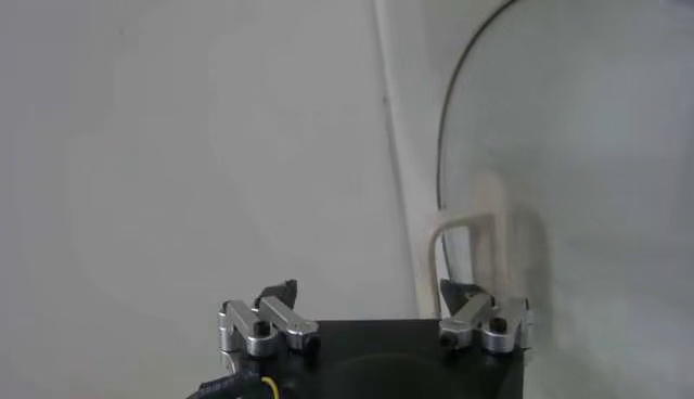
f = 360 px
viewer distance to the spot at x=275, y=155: 486 mm
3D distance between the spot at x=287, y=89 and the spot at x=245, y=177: 130 mm
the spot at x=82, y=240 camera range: 473 mm
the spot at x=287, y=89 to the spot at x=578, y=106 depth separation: 315 mm
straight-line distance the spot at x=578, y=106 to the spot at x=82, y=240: 561 mm
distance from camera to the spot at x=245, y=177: 485 mm
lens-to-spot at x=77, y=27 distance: 433 mm
